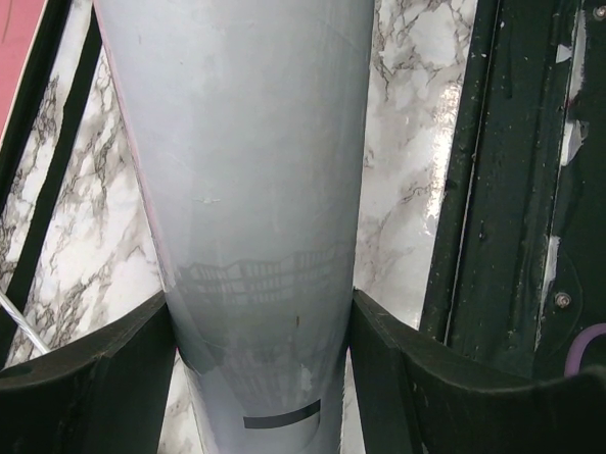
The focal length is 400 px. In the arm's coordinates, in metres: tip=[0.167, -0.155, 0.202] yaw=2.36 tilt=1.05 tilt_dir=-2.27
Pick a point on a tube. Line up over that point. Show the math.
Tube: pixel (243, 92)
Going straight down, the gripper lands at: (264, 300)
Offset right in the picture ≈ 0.011 m (as if seen from straight overhead; perspective puts the point's pixel left of the landing spot)
Offset up in the picture ≈ 0.039 m
Picture right, in the arm's axes = (cos(yaw), sin(yaw)) = (cos(2.36), sin(2.36)) = (-0.710, 0.704)
Picture up, in the arm's axes = (-sin(yaw), cos(yaw)) = (-0.704, -0.710)
Move = offset right · picture right + offset up · picture up = 0.011 · (-0.710, 0.704) + 0.039 · (-0.704, -0.710) = (-0.035, -0.020) m
New position = tip + move = (0.167, -0.155) + (-0.035, -0.020) = (0.132, -0.175) m
Length of the move = √((-0.035)² + (-0.020)²) = 0.040 m
Lined up before the move (within 0.02 m)? 0.040 ≥ 0.02, so no
